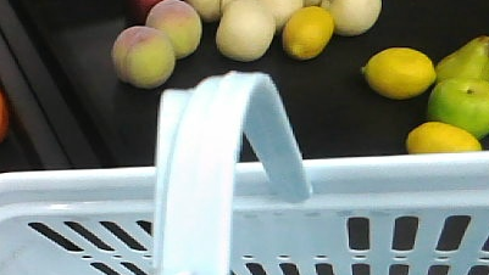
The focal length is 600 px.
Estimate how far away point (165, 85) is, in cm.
79.2
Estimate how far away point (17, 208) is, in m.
0.253
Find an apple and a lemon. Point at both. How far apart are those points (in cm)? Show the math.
Apple: at (466, 104), depth ≈ 69.6 cm
Lemon: at (398, 73), depth ≈ 75.6 cm
Gap in the image plane ≈ 7.5 cm
Depth gap = 75.6 − 69.6 = 6.0 cm
Straight-line distance = √(gap in the image plane² + depth gap²) = √(7.5² + 6.0²) = 9.6 cm
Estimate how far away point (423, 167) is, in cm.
19.8
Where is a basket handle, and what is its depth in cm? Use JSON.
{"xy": [206, 118], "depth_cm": 11.6}
